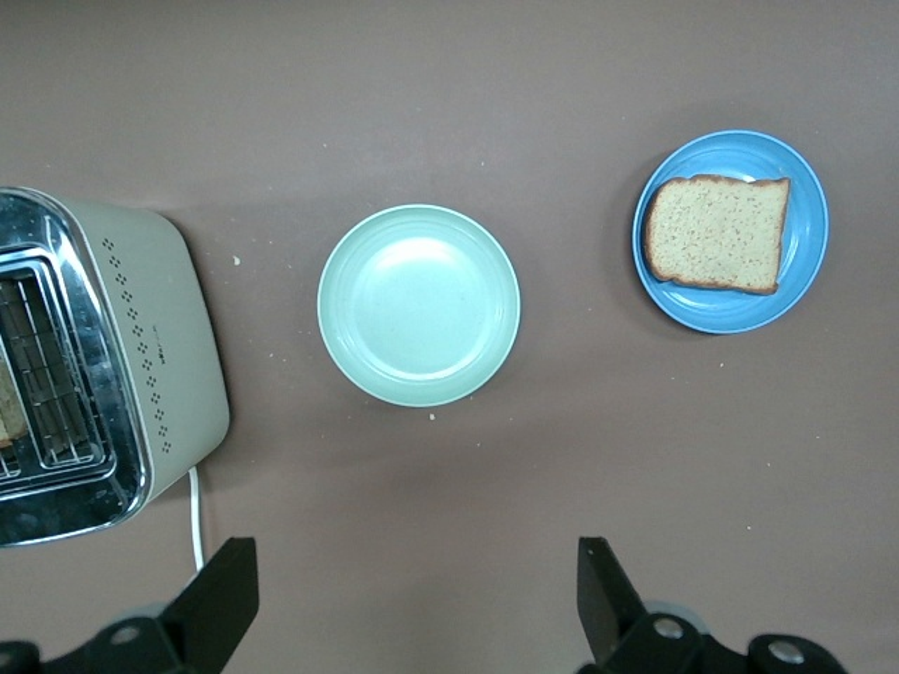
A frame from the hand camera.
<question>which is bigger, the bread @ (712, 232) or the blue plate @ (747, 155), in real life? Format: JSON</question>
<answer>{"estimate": "blue plate"}</answer>
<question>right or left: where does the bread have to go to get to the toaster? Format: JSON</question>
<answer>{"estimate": "left"}</answer>
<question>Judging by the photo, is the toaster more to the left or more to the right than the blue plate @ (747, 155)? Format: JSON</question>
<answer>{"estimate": "left"}</answer>
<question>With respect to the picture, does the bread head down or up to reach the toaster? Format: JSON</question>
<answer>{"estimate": "down"}</answer>
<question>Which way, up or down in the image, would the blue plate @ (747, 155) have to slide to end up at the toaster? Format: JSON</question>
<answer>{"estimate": "down"}</answer>
